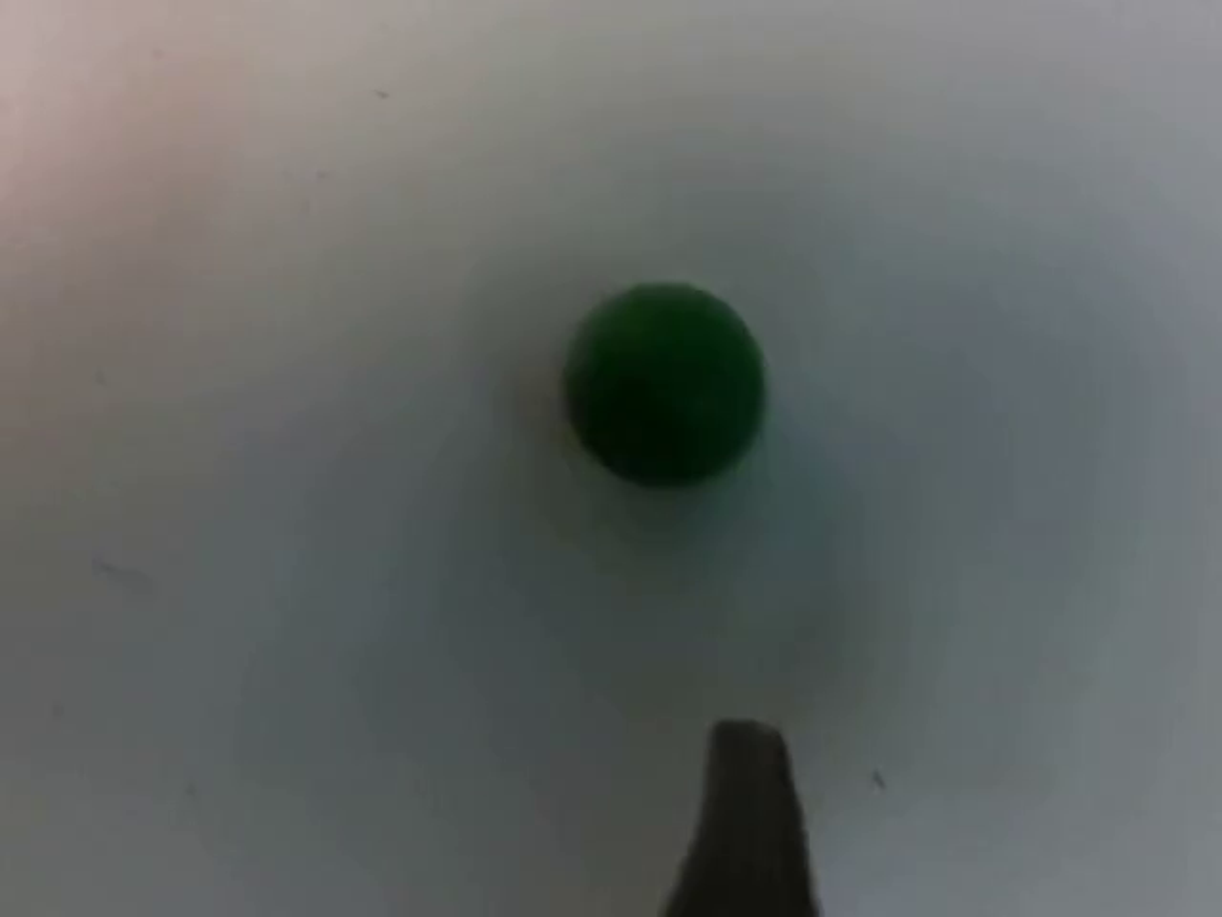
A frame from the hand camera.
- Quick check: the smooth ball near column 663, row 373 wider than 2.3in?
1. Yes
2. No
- 2. No
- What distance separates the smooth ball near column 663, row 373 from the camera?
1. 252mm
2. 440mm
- 1. 252mm
